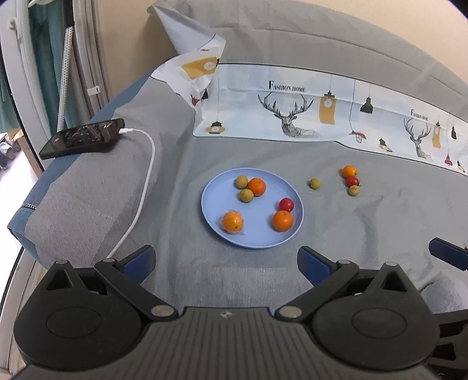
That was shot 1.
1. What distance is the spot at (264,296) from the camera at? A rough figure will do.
Approx. 31 centimetres
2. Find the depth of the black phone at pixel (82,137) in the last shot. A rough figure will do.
Approx. 28 centimetres
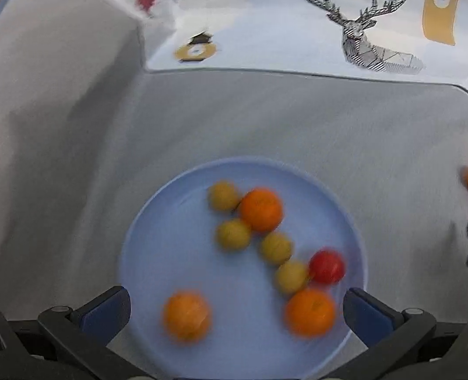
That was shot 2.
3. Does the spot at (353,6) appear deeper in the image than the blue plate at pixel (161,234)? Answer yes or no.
Yes
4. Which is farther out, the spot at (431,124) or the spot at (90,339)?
The spot at (431,124)
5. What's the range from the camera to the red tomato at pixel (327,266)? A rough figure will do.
Approx. 24 centimetres
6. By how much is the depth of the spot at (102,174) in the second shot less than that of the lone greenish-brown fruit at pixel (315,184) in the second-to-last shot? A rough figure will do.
16 centimetres
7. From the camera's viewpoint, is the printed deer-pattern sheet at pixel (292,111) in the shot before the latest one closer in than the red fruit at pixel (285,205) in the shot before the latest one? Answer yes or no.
No
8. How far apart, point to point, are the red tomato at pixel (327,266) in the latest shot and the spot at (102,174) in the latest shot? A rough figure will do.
Approx. 24 centimetres
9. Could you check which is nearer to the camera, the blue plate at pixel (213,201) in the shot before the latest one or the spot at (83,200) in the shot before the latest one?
The spot at (83,200) in the shot before the latest one
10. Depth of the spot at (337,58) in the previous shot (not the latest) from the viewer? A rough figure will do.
Approx. 56 centimetres
